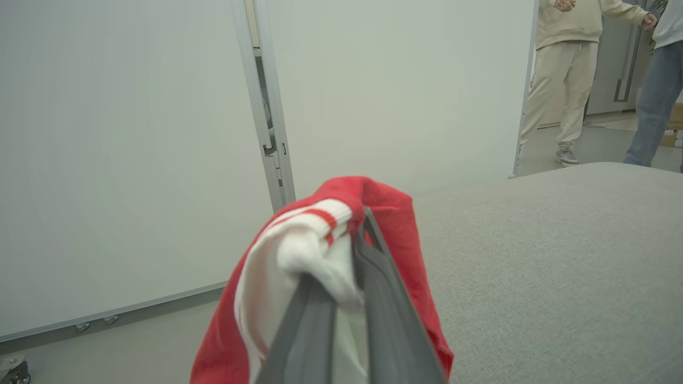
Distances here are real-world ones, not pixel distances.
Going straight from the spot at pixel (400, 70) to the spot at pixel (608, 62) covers 388 centimetres.
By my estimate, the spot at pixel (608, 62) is 297 centimetres from the camera.
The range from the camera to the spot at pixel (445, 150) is 100 centimetres.
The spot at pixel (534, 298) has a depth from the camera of 32 centimetres.
